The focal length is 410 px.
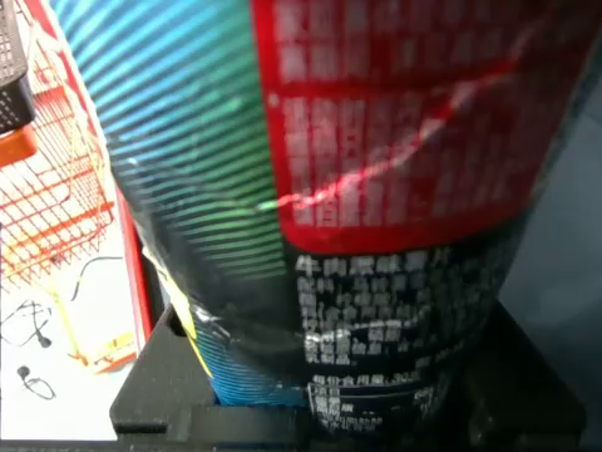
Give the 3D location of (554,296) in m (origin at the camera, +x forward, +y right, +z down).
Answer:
(0.202, 0.126, 0.035)

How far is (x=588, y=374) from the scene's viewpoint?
177 millimetres

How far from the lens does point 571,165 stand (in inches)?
10.29

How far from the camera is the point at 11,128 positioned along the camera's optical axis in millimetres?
570

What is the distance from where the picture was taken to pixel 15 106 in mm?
557

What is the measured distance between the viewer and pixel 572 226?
23.0cm

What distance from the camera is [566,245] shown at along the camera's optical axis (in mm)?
222

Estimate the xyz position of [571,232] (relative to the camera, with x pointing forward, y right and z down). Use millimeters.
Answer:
(228, 150, 4)

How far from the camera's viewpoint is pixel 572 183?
0.251 m

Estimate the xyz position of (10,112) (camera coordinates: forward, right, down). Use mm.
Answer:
(557, -402, -157)

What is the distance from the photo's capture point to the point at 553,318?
195mm

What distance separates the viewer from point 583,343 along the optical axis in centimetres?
18.6
